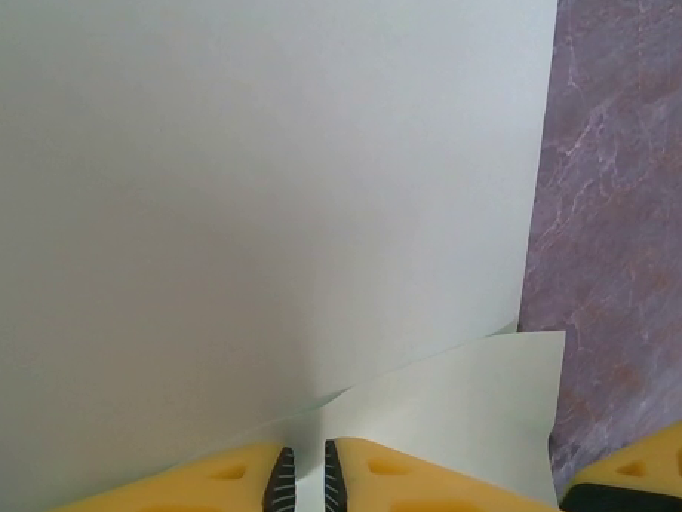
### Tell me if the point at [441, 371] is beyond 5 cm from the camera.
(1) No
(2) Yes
2

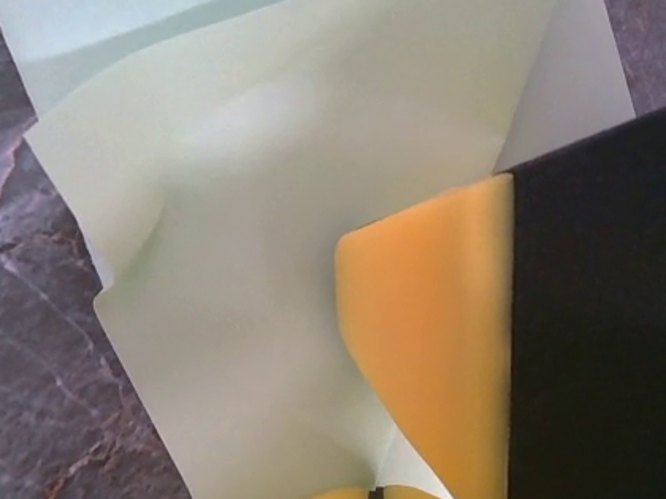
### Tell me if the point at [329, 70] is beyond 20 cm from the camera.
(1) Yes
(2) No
2

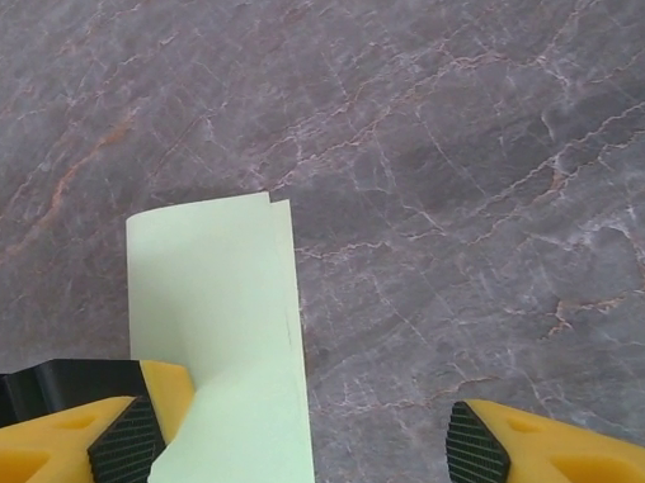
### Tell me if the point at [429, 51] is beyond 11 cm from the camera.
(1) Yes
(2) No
1

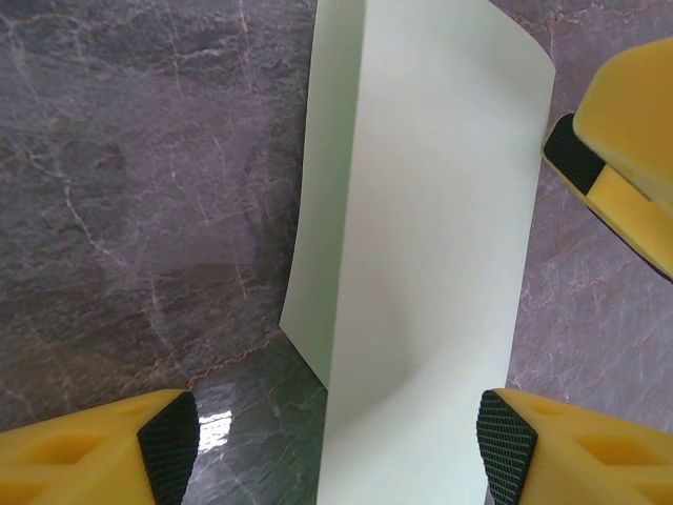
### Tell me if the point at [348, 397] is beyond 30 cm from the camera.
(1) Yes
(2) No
2

